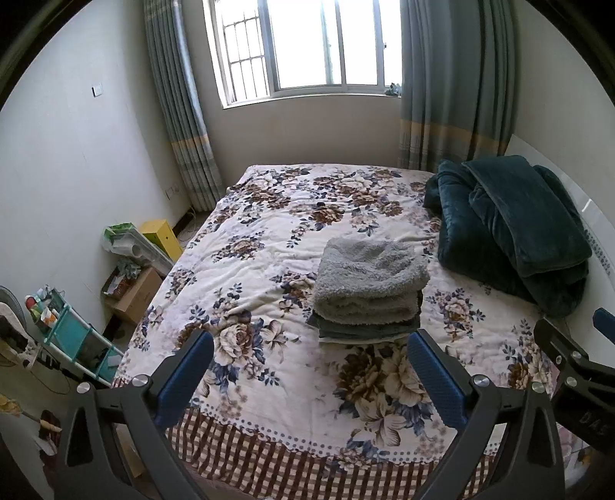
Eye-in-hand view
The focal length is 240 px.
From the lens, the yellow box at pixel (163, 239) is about 157.3cm away.
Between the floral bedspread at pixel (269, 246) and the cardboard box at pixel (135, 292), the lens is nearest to the floral bedspread.
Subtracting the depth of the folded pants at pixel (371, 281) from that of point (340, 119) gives 97.0cm.
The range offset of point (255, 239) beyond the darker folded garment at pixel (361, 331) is 46.9cm.
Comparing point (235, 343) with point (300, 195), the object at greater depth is point (300, 195).
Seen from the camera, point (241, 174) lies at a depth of 203.6cm.
